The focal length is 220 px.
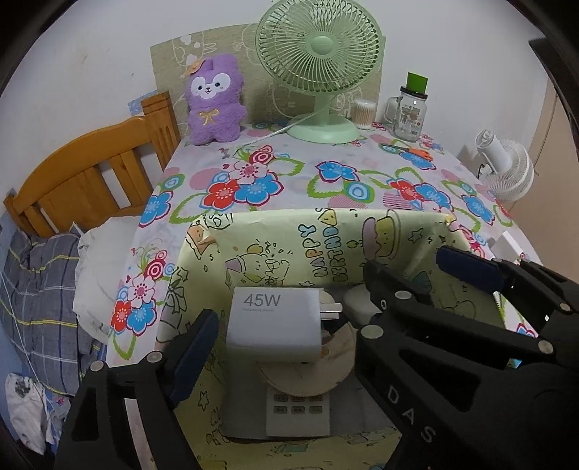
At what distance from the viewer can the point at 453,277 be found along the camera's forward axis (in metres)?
0.132

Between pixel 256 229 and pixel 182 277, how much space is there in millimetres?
55

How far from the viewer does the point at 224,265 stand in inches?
6.36

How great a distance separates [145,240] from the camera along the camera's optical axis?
0.254 meters

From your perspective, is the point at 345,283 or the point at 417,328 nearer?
the point at 417,328

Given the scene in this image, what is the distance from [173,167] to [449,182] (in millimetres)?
552

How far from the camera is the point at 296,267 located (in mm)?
168

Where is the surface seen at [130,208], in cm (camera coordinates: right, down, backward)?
(-53.0, -14.5, -57.9)

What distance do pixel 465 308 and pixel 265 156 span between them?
0.374m

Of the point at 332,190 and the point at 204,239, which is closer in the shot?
the point at 204,239

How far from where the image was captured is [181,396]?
61 millimetres

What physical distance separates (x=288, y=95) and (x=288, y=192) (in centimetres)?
35.2

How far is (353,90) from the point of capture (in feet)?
1.532

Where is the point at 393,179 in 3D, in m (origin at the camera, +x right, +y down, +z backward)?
(0.174, -0.126, -0.337)

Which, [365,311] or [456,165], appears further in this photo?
[456,165]

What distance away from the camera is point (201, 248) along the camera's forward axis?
0.432ft

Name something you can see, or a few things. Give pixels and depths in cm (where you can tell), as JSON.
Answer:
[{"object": "wooden disc", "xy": [318, 372], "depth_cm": 13.0}, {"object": "white remote", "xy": [298, 412], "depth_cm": 12.0}, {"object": "wooden bed", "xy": [90, 173]}]

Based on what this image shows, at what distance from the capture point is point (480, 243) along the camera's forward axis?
248 mm
